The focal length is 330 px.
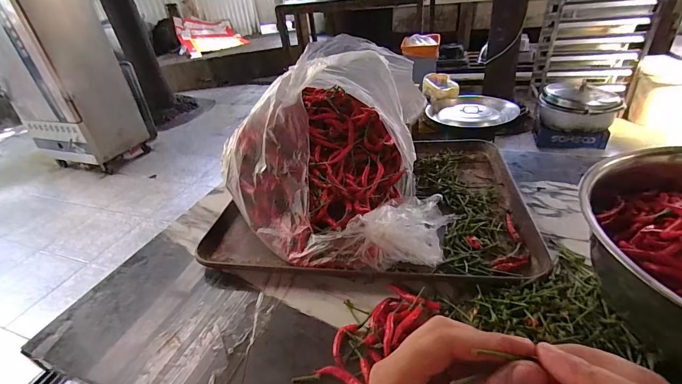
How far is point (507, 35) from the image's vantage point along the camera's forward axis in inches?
81.10

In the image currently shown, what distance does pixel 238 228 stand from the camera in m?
0.51

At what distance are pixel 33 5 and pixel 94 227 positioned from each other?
3.961ft

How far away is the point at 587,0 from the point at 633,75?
1.767 ft

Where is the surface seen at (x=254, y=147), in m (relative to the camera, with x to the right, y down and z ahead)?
(-0.119, -0.061, 0.459)

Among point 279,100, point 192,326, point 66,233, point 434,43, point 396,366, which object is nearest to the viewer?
point 396,366

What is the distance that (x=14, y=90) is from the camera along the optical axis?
202.9 centimetres

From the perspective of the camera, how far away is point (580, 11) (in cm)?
207.9

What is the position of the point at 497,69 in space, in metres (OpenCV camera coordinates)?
(1.025, -0.799, 2.178)

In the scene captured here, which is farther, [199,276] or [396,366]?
[199,276]

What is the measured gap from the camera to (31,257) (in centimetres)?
174.8

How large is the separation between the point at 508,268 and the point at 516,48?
212.3 cm

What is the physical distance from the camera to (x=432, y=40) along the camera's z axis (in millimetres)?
2421

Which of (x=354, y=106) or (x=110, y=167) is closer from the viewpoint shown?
(x=354, y=106)

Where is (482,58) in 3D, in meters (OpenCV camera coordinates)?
(1.090, -1.029, 2.560)

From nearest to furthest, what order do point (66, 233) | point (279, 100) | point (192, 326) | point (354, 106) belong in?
point (192, 326), point (279, 100), point (354, 106), point (66, 233)

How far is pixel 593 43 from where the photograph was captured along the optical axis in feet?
7.32

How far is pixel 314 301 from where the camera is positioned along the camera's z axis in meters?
0.39

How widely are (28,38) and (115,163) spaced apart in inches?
33.55

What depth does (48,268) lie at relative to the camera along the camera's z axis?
168.0cm

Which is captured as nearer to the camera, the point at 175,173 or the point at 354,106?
the point at 354,106

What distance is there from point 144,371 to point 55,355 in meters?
0.12

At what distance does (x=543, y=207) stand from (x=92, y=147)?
257.9 cm
